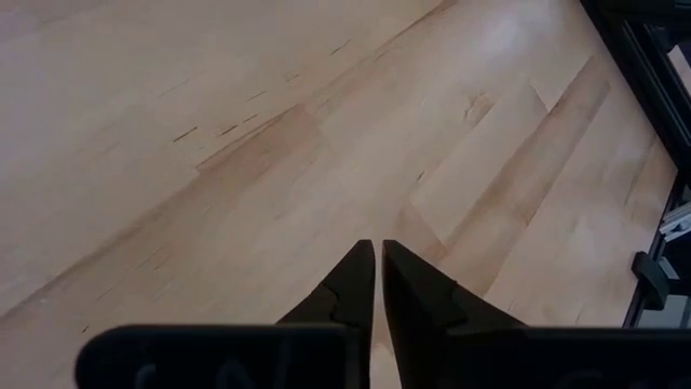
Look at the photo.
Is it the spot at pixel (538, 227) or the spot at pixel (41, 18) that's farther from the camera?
The spot at pixel (538, 227)
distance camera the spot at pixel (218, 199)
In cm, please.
17.8 cm
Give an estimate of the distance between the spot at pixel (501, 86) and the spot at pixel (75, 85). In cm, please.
29.8 cm
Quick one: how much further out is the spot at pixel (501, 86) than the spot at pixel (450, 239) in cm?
5.6 cm
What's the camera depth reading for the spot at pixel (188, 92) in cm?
18.0 cm
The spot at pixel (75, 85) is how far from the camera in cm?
15.7 cm
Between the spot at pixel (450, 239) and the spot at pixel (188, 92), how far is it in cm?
18.7 cm
